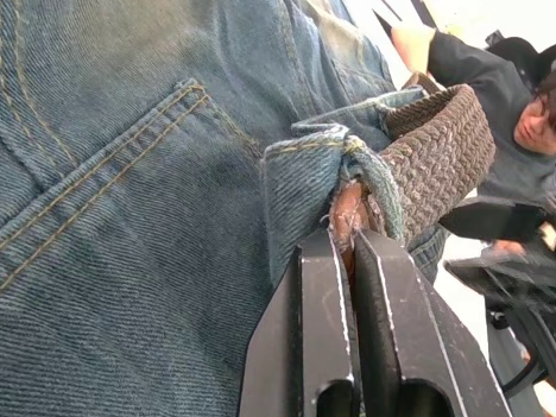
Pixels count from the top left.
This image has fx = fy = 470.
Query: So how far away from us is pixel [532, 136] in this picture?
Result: 92.4 cm.
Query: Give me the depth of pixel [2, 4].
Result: 12.8 cm.
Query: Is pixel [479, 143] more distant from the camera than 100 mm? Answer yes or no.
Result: Yes.
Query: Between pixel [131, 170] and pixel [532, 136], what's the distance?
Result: 97.8 cm.
